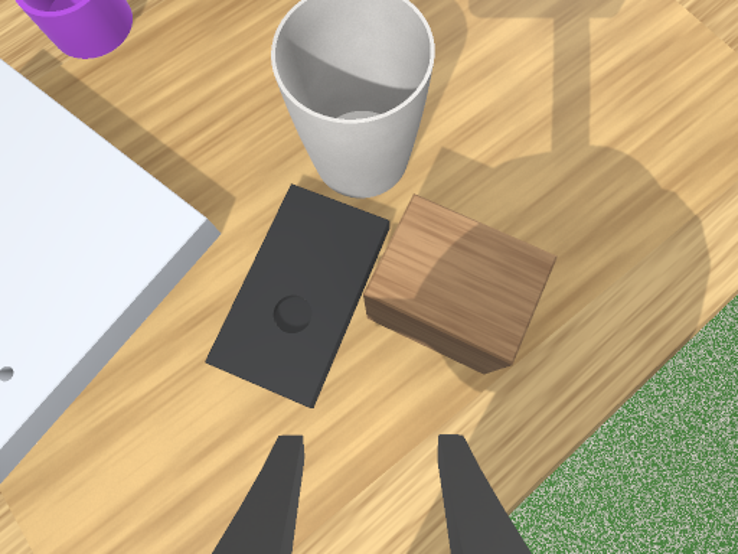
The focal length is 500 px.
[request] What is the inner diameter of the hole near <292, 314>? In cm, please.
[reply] 1.5 centimeters
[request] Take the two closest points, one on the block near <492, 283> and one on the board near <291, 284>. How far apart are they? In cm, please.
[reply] 0.6 centimeters
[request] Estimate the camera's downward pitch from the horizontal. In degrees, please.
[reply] 75 degrees
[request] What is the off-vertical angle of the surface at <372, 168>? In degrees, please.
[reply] 5 degrees
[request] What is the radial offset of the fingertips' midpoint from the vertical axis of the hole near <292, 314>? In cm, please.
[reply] 5.5 centimeters
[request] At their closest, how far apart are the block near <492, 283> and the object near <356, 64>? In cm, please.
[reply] 1.9 centimeters
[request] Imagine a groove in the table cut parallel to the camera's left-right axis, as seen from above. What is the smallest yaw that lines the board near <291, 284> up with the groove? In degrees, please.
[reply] 68 degrees
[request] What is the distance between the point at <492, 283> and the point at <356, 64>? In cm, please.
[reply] 10.6 centimeters
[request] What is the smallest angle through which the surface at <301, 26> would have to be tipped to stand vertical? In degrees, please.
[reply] 2 degrees
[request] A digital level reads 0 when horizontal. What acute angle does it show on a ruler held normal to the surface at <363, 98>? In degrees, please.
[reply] 6 degrees
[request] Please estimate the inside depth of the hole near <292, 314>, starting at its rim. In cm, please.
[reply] 0.4 centimeters
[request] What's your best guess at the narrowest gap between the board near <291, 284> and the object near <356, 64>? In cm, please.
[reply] 0.6 centimeters
